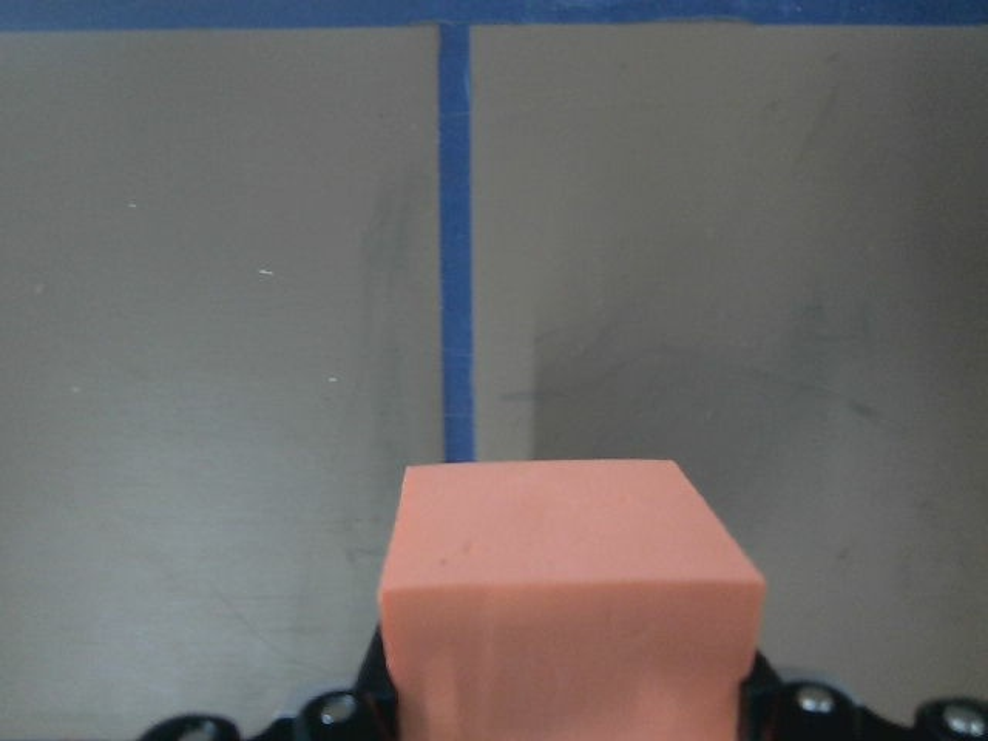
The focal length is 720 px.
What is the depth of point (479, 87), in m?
0.221
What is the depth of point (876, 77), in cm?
22.1
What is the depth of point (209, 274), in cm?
22.6
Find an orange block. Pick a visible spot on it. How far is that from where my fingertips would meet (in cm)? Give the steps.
Where the fingertips would meet: at (550, 630), depth: about 16.0 cm
Orange block: at (571, 601), depth: about 10.9 cm
Forward = object depth - fingertip depth = 10.9 - 16.0 = -5.1 cm
Right of the fingertips: about -0.1 cm
Down from the fingertips: about -2.3 cm
Total distance = sqrt(forward^2 + right^2 + down^2) = sqrt((-5.1)^2 + (-0.1)^2 + (-2.3)^2) = 5.6 cm
